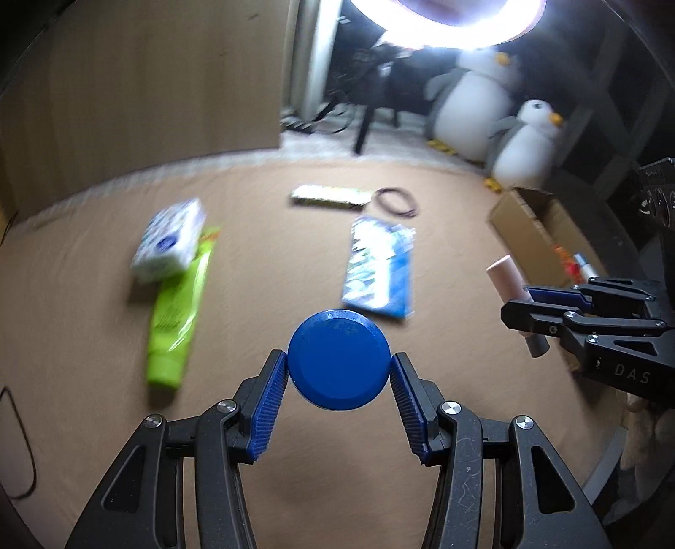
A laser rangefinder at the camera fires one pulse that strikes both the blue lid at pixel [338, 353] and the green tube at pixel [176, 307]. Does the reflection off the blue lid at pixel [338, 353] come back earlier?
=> Yes
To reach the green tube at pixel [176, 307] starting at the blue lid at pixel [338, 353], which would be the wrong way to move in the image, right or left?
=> Right
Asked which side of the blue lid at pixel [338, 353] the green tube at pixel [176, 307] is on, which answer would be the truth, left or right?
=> Left
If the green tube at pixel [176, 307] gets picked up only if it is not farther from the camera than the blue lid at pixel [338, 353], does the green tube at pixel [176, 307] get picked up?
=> No
